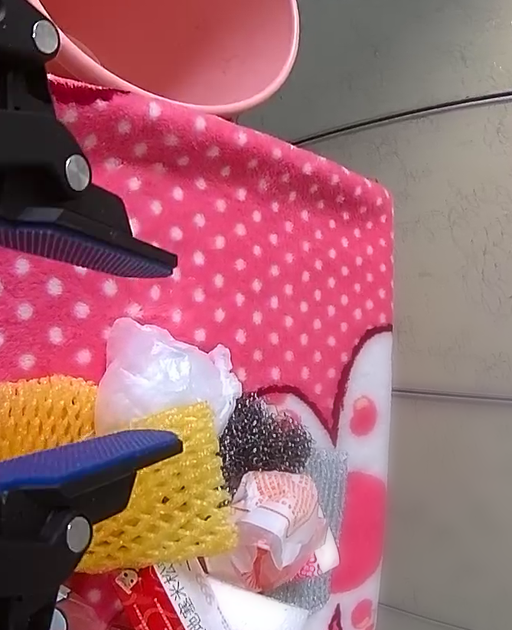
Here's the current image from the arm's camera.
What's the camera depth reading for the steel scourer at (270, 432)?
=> 23.6 cm.
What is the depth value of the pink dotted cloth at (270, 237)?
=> 28.3 cm.
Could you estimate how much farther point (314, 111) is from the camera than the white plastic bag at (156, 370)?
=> 51.8 cm.
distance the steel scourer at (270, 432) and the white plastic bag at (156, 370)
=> 8.7 cm.
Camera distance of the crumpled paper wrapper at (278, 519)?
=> 18.9 cm.
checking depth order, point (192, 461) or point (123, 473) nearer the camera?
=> Point (123, 473).
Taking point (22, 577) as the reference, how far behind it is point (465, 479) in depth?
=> 50.6 cm.
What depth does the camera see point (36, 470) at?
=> 7.6 cm.
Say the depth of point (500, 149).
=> 50.1 cm.
